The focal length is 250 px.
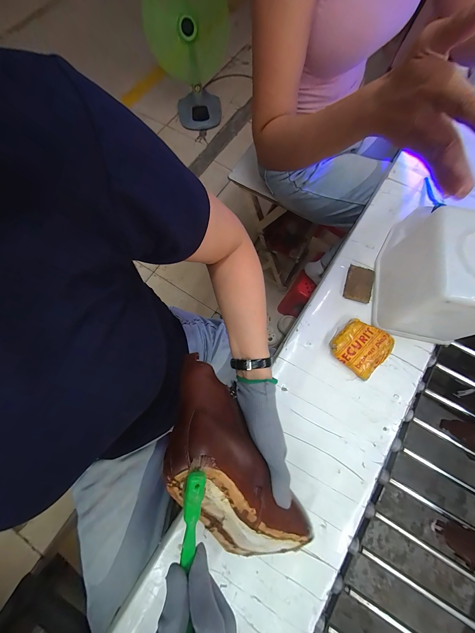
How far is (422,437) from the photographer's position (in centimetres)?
57.8

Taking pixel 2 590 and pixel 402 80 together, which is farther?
pixel 2 590

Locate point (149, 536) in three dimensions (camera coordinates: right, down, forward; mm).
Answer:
(-158, 396, 450)

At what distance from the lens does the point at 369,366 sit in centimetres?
43.2

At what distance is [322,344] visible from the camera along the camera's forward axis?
456 millimetres

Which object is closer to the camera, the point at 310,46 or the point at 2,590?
the point at 310,46

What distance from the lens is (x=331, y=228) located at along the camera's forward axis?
128.3 cm

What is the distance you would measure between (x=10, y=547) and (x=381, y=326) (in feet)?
5.369

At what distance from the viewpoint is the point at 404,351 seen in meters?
0.452

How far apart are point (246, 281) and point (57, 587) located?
3.785 feet

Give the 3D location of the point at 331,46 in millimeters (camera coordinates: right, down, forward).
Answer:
(151, -434, 401)

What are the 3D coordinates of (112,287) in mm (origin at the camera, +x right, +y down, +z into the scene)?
(-89, -21, 177)

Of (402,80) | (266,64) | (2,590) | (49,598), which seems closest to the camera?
(402,80)

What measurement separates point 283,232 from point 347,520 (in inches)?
38.91

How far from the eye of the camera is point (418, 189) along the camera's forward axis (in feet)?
1.848

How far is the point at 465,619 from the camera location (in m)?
0.377

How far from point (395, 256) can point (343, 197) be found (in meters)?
0.273

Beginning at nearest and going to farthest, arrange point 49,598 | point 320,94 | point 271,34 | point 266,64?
point 271,34
point 266,64
point 320,94
point 49,598

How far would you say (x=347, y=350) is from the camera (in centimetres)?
43.4

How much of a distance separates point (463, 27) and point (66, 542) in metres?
1.669

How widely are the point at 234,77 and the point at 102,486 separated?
2448 millimetres

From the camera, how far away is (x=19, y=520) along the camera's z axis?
0.212 m

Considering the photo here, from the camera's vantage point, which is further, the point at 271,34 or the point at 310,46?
the point at 310,46
